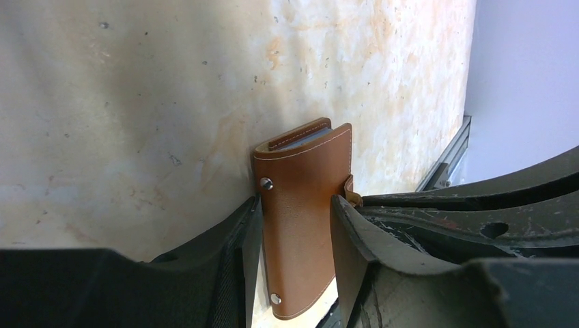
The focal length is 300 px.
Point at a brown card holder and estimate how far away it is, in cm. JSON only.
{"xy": [302, 170], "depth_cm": 15.3}
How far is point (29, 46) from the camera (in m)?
0.08
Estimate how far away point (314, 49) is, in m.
0.17
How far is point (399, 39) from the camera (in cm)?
26.5
